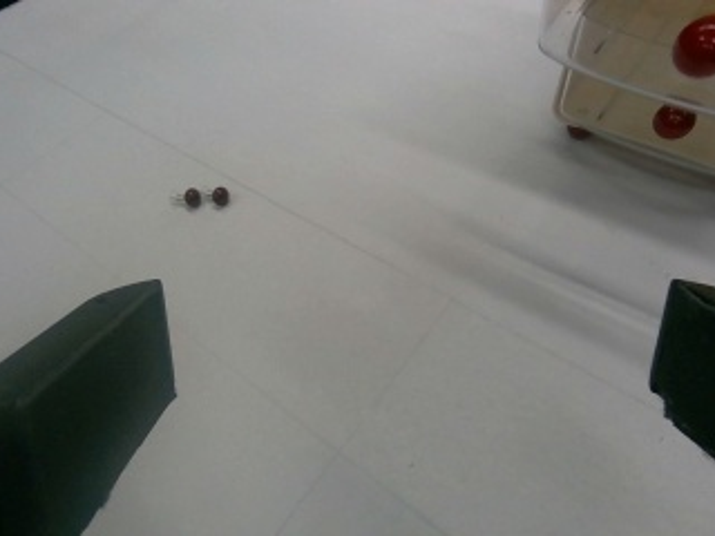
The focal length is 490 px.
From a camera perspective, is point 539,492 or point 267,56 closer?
point 539,492

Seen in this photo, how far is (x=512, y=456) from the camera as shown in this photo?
0.200 m

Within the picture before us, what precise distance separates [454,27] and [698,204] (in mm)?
229

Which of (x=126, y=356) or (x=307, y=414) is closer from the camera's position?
(x=126, y=356)

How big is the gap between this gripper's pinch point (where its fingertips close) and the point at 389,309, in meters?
0.135

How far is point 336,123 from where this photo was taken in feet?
1.098

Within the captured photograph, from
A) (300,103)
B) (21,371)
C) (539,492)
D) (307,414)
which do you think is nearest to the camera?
(21,371)

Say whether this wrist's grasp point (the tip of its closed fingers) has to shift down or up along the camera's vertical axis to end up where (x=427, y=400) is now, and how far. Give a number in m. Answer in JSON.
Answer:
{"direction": "down", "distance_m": 0.053}

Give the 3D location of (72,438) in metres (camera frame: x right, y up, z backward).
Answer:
(-0.036, -0.022, -0.063)

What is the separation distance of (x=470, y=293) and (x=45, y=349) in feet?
0.678

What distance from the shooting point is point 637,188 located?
274mm

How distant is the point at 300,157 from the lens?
1.046 feet

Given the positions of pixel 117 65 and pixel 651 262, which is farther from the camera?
pixel 117 65

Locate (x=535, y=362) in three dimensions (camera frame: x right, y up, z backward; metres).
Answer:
(0.082, -0.044, -0.222)

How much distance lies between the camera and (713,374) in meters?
0.076

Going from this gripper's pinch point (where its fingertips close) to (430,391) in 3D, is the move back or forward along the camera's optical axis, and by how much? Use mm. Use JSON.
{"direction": "forward", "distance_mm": 108}

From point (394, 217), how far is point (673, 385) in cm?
20.7

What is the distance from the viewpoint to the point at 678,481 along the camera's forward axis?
188 millimetres

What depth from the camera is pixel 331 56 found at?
382mm

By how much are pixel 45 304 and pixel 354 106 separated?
23.0cm

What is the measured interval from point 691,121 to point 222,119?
0.940 feet

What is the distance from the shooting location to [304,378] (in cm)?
23.0

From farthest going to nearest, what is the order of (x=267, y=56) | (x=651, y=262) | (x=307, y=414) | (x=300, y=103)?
1. (x=267, y=56)
2. (x=300, y=103)
3. (x=651, y=262)
4. (x=307, y=414)

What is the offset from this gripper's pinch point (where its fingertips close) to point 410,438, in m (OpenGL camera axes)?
(0.012, -0.067, -0.097)

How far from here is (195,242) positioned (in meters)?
0.286

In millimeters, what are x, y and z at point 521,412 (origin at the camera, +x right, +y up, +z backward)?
(72, -63, -210)

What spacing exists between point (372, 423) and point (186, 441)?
84 millimetres
